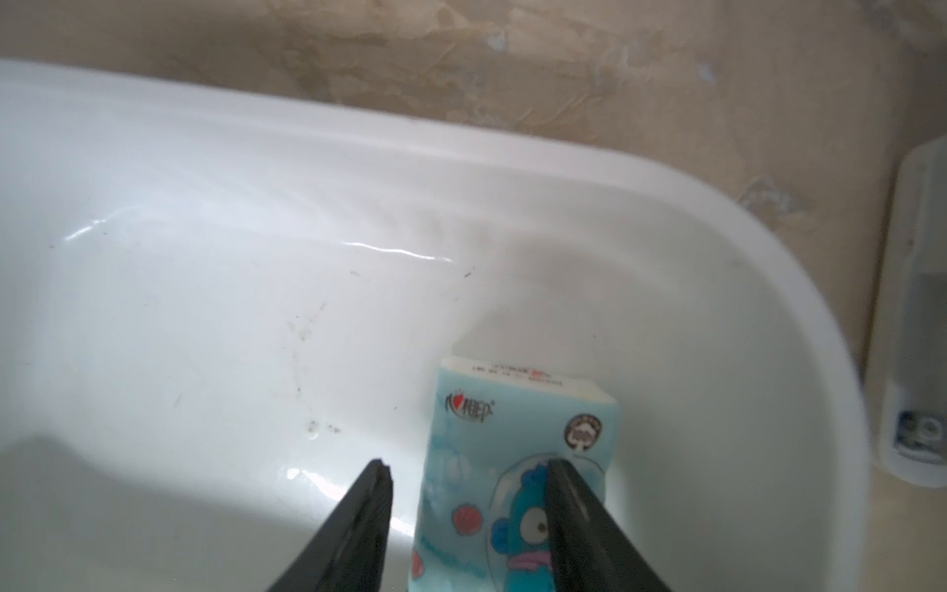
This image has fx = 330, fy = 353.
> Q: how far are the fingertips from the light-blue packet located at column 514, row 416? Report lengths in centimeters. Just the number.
2.3
